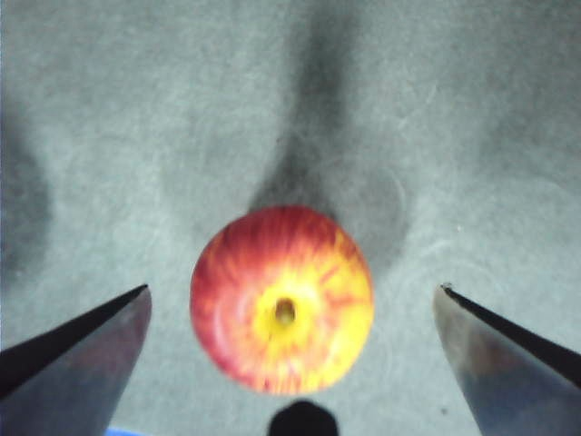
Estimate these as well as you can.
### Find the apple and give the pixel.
(282, 298)

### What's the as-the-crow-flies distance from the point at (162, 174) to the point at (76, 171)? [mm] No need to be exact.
46 mm

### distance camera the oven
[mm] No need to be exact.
The camera can't see the oven from here.

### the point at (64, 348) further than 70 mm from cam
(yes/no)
yes

